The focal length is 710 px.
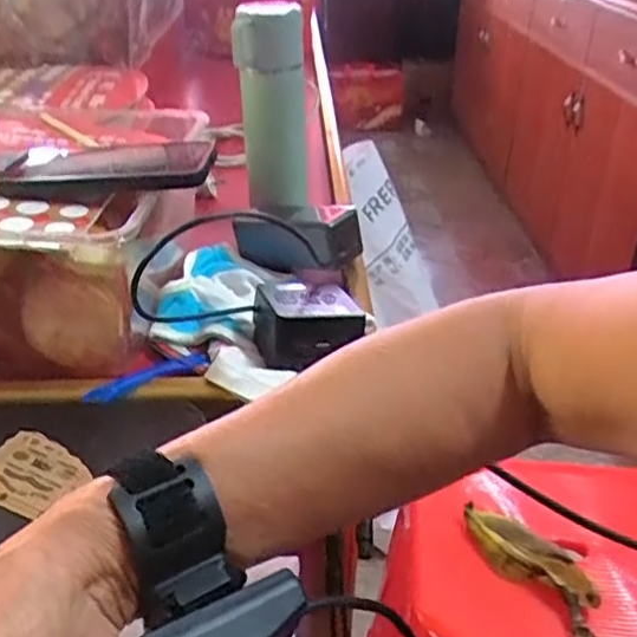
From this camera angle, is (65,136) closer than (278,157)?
Yes

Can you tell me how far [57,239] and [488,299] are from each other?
29.8cm

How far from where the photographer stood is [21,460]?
44.1 cm

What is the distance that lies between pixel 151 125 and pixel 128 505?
58.3 centimetres

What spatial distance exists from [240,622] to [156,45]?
1.782m

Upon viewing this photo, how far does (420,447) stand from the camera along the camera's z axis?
0.314 m

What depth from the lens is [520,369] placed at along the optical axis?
31.8 centimetres

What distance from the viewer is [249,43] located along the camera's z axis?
718 mm

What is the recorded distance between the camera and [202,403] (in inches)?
21.14

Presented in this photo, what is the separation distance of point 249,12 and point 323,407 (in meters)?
0.545

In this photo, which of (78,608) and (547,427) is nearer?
(78,608)

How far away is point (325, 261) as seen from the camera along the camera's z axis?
0.690 m

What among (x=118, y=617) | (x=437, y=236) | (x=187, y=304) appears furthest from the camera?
(x=437, y=236)

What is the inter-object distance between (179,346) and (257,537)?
0.340 meters

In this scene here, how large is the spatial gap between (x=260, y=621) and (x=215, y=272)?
1.639ft

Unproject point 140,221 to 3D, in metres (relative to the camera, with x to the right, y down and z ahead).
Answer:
(-0.126, -0.068, 0.498)

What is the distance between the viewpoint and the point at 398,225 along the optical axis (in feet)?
4.110

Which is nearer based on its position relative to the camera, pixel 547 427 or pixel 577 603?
pixel 547 427

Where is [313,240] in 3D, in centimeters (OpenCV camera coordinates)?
(-0.5, -7.7, 69.6)

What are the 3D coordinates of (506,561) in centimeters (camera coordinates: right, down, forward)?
(18.4, 23.9, 69.8)

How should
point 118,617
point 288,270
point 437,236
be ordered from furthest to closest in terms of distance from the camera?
1. point 437,236
2. point 288,270
3. point 118,617

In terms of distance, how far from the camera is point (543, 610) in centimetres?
67.2

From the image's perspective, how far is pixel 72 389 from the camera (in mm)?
536
